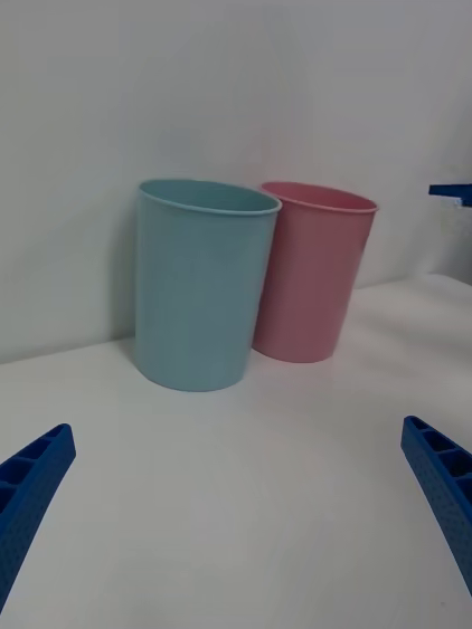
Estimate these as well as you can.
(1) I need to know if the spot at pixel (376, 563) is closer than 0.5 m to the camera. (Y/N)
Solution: Y
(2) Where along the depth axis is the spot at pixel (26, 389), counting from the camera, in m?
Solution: 0.476 m
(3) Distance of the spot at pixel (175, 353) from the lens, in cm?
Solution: 49.2 cm
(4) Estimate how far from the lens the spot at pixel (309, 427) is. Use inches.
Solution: 18.7 in
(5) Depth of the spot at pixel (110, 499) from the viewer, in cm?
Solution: 35.7 cm
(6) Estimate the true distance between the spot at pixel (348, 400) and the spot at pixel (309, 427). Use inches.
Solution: 3.1 in
